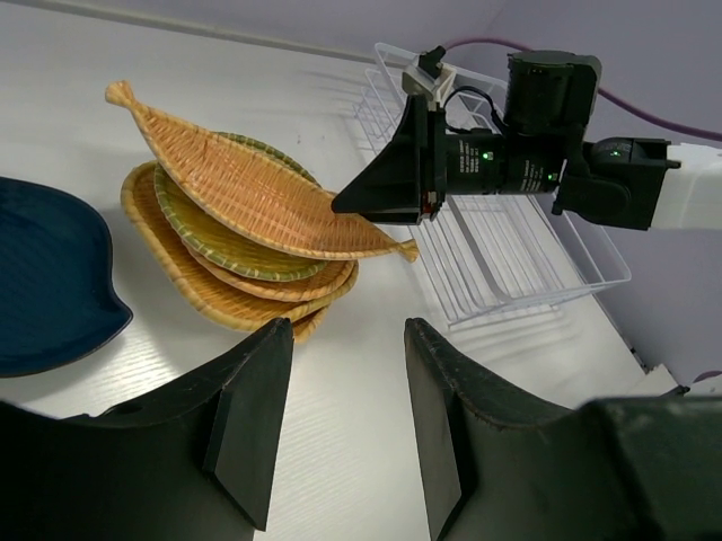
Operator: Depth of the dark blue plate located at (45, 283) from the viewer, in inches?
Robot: I'd estimate 13.2 inches.
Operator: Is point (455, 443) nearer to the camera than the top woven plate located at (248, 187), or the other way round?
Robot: Point (455, 443), by the look of it.
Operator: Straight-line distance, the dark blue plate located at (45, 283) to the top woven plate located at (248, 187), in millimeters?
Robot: The distance is about 180 millimeters.
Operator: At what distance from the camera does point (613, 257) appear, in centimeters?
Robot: It's roughly 79.3 centimeters from the lens.
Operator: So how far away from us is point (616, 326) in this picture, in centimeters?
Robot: I'd say 78.5 centimeters.
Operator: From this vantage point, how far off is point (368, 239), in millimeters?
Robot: Approximately 420 millimeters.
